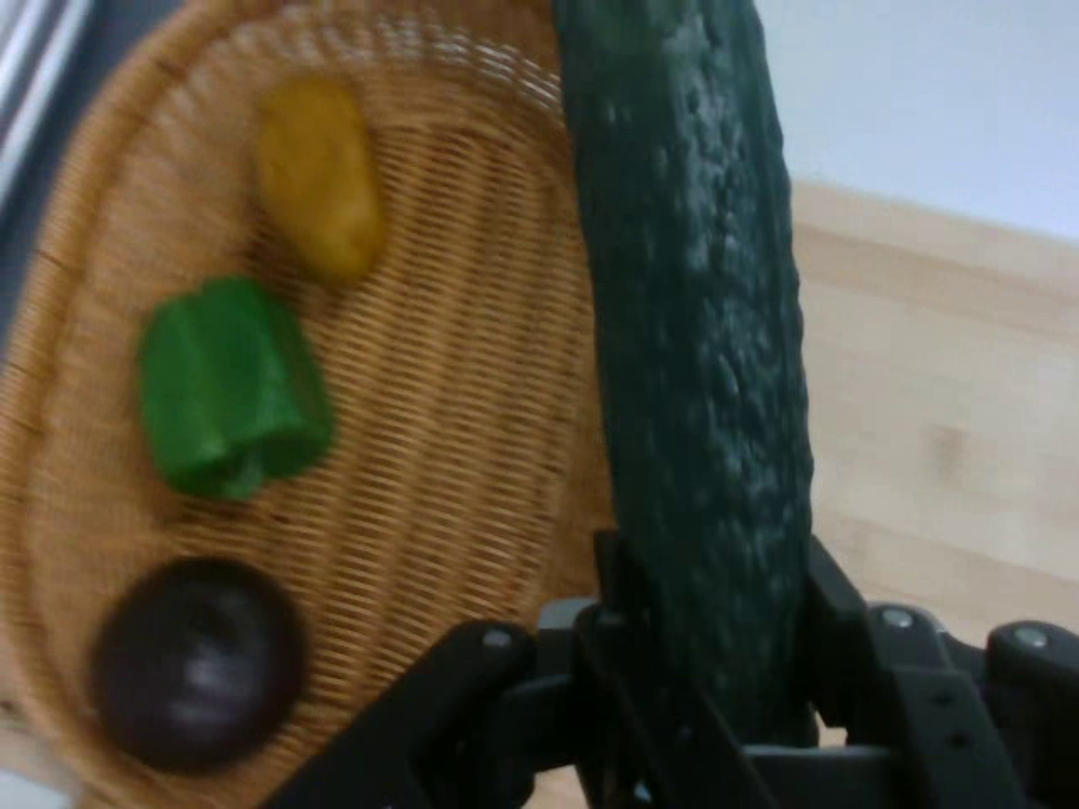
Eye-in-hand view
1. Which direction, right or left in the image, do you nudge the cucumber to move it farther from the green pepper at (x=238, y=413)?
Right
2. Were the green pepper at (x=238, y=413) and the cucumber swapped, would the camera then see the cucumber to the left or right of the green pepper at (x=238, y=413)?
Left
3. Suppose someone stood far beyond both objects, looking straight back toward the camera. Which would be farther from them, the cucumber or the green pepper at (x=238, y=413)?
The cucumber
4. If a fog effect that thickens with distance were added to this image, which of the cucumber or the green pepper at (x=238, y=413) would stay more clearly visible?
The cucumber
